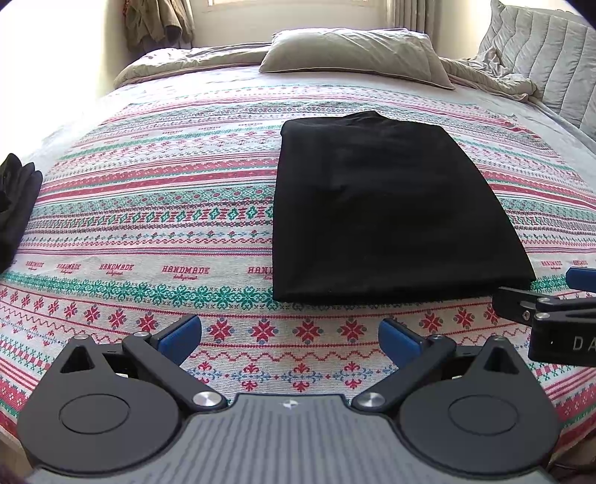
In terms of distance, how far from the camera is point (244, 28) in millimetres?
1705

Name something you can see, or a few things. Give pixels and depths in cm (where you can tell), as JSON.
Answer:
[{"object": "patterned bedspread", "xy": [148, 231], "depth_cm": 24.3}, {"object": "grey pillow", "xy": [354, 51], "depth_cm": 68.8}, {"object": "rumpled quilt", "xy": [491, 75]}, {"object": "padded headboard cushion", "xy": [551, 56]}]

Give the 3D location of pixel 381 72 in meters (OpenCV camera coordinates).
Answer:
(0.288, -0.569, 0.713)

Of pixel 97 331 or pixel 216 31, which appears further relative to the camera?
pixel 216 31

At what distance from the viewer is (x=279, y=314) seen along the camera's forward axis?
0.597ft

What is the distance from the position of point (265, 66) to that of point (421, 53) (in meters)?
0.516

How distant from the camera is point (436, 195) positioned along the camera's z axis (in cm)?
23.9

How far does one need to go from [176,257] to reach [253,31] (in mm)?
2378

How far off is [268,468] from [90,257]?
26.7cm

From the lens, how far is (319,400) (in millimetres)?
60

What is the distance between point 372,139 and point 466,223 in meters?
0.147

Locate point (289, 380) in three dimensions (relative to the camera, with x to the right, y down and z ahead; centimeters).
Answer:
(0.0, 7.6, 15.1)

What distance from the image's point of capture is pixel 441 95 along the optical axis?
597 mm

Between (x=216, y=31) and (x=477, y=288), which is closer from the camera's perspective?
(x=477, y=288)

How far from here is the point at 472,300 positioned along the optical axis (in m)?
0.179

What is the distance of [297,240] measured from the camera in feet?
0.682

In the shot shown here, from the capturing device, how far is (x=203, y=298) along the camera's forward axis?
0.191 m
